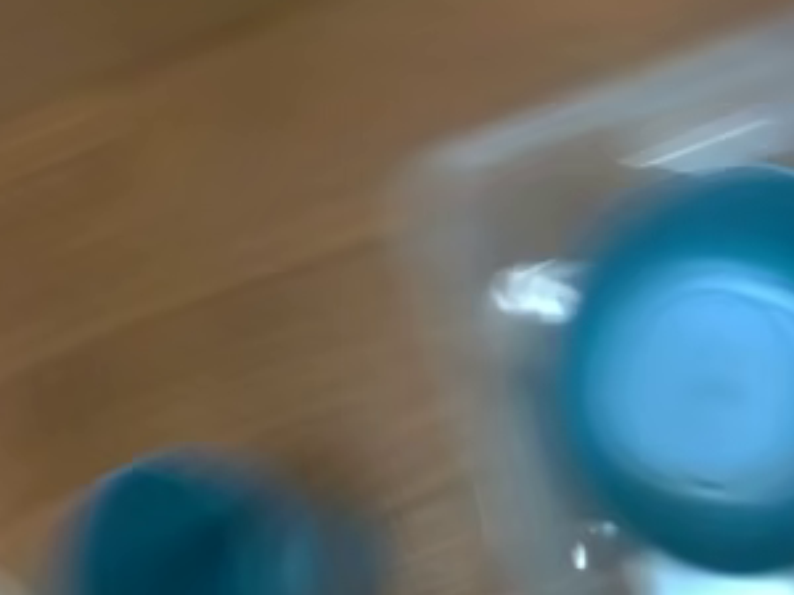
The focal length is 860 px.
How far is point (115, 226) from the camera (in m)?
0.51
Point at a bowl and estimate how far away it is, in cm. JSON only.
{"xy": [750, 368], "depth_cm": 39.8}
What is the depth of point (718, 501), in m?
0.39
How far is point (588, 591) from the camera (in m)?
0.43
